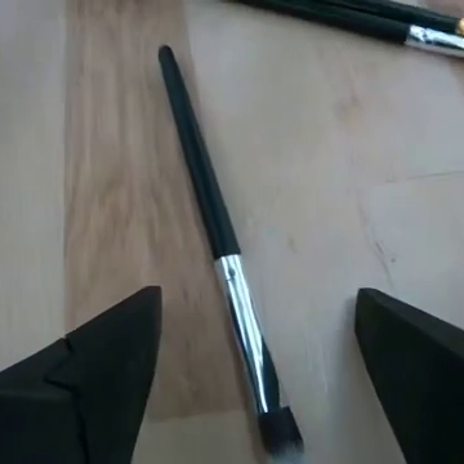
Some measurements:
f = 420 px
Vertical direction from the gripper's centerline to the thin black paintbrush seen at x=281, y=438 in wrist view: Down.
the silver ferrule seen at x=428, y=39 forward offset from the jaw tips along the gripper's axis: 70 millimetres.
end effector aim correction toward the silver ferrule seen at x=428, y=39: Right: 65 millimetres and up: 69 millimetres.
